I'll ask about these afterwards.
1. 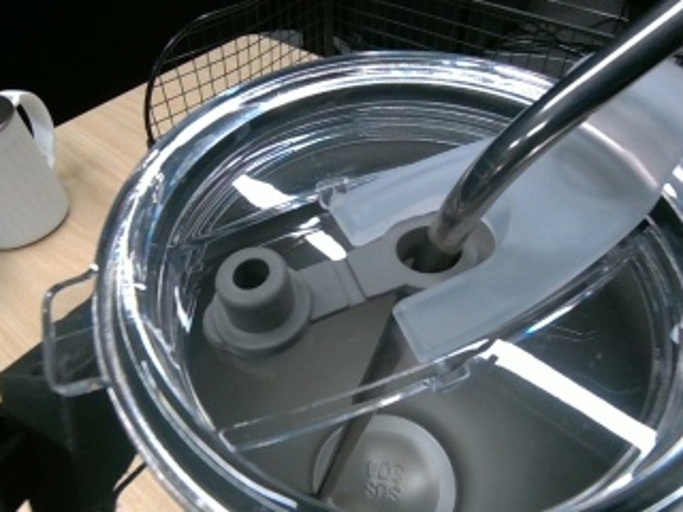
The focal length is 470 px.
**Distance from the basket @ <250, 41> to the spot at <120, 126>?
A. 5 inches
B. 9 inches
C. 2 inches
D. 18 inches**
B. 9 inches

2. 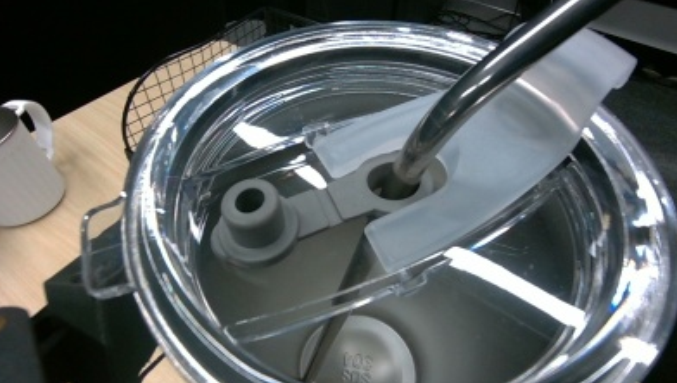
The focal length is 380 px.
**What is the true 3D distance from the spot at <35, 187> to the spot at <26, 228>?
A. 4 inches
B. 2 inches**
B. 2 inches

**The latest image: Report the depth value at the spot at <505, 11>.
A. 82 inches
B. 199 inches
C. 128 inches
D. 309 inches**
A. 82 inches

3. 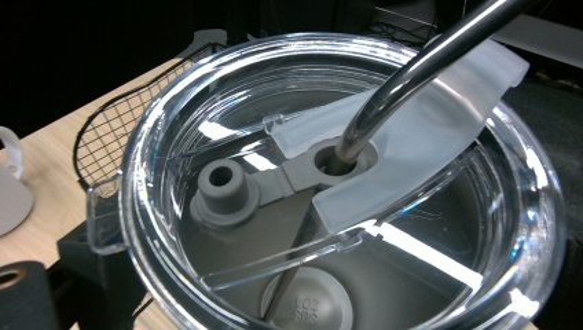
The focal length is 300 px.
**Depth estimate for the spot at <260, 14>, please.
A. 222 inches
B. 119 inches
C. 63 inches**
C. 63 inches

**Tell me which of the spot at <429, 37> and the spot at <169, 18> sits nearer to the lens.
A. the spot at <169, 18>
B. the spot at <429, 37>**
A. the spot at <169, 18>

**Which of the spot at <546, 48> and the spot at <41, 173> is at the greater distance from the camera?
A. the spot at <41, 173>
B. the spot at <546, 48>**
B. the spot at <546, 48>

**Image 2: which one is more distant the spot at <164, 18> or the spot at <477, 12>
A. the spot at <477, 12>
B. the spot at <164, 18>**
A. the spot at <477, 12>

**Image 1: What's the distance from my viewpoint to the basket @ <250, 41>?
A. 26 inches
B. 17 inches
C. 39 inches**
A. 26 inches

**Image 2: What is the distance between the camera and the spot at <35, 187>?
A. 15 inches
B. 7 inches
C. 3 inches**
A. 15 inches

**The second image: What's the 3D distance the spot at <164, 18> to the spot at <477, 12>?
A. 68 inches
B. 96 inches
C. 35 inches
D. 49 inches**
A. 68 inches

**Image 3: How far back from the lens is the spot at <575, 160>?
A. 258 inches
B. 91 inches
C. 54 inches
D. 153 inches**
C. 54 inches

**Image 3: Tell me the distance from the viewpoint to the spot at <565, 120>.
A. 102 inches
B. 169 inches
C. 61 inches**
C. 61 inches

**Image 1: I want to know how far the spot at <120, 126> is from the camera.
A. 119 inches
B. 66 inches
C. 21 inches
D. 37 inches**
C. 21 inches

